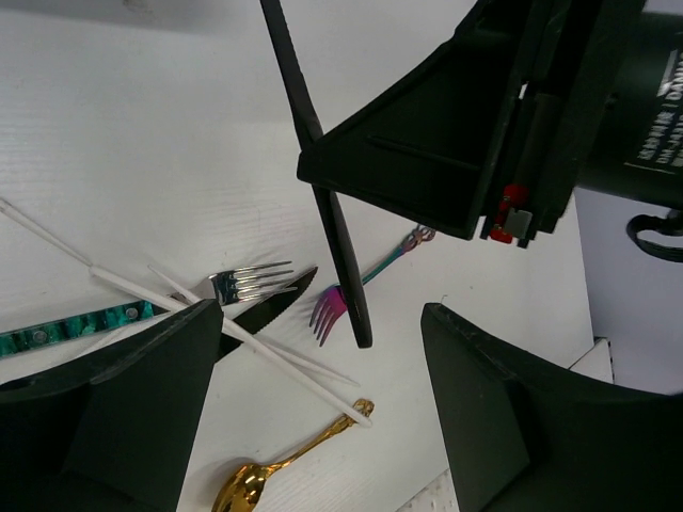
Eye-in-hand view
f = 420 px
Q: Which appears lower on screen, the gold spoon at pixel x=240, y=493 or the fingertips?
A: In the photo, the gold spoon at pixel x=240, y=493 appears lower than the fingertips.
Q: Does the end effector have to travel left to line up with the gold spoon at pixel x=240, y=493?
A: yes
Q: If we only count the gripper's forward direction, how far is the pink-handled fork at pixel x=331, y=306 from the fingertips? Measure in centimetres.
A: 11.1 cm from the fingertips.
